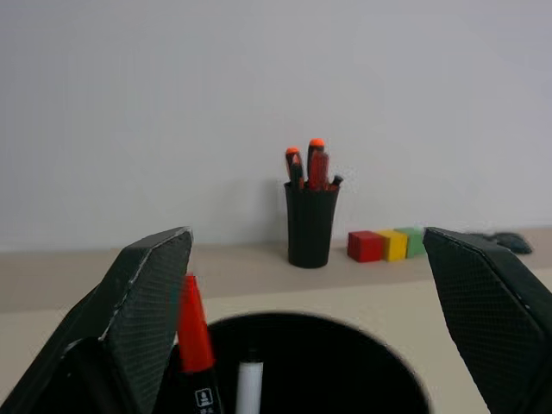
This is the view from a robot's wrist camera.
- true distance the surface at <464, 341> to the surface at <523, 267>: 0.9 in
- the surface at <464, 341> distance from lens: 3.2 in
- the surface at <523, 267> depth from viewpoint: 2.7 in
- the surface at <297, 144> z distance from camera: 22.5 in
- distant one of the surface at <139, 318>, the surface at <180, 300>: the surface at <180, 300>
- the surface at <297, 144> → the surface at <462, 291> length: 20.0 in
- estimated depth of the surface at <157, 383>: 2.9 in
- point-to-point distance the surface at <139, 318>–the surface at <157, 383>: 0.7 in
